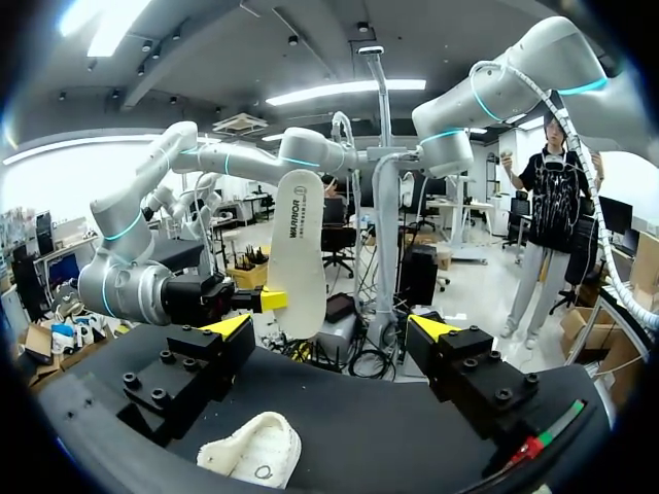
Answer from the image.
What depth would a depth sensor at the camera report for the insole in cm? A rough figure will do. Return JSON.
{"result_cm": 30}
